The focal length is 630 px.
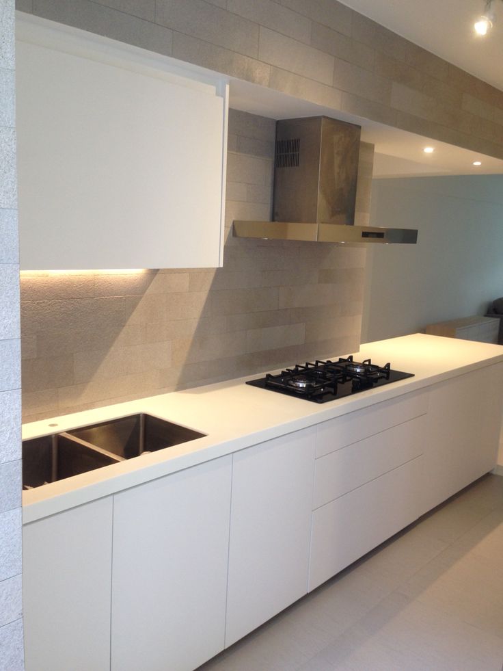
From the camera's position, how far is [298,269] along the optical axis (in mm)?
3268

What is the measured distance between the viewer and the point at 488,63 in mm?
3562

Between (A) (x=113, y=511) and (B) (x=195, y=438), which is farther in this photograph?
(B) (x=195, y=438)

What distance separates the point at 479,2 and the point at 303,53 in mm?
808

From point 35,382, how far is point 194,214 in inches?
31.4

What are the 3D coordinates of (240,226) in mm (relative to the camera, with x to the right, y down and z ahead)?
(-48, -489, 2814)

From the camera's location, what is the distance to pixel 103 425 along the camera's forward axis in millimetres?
2283

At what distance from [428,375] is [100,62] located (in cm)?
223

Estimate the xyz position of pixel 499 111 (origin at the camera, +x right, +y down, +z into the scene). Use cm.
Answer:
(166, -150, 419)

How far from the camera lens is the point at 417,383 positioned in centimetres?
312

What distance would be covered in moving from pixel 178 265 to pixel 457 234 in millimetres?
6799

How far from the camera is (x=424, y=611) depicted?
268 centimetres

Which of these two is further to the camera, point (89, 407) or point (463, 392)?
point (463, 392)

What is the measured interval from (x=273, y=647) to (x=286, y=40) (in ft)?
7.75

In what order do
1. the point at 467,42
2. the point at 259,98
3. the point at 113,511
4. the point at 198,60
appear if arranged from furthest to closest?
the point at 467,42 > the point at 259,98 > the point at 198,60 > the point at 113,511

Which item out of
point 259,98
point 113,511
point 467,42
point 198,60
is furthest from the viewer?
point 467,42

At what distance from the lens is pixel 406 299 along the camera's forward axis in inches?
276

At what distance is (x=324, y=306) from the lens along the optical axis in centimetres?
350

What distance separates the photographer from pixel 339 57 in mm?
2750

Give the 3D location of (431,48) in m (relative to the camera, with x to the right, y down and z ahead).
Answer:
(0.96, -1.52, 3.33)

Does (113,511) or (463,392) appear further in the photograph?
(463,392)

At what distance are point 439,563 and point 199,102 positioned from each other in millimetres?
2403

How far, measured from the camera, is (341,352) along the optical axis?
3.69 metres
